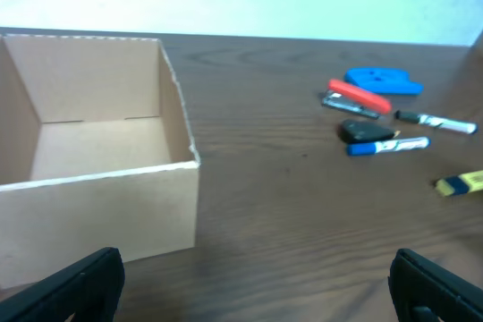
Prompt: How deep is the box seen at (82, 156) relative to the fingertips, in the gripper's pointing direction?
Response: around 0.198 m

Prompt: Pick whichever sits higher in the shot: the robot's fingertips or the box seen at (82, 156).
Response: the box seen at (82, 156)

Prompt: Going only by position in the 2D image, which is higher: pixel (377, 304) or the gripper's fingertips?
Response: the gripper's fingertips

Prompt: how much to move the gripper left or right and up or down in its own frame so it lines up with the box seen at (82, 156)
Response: 0.177 m left / 0.054 m down

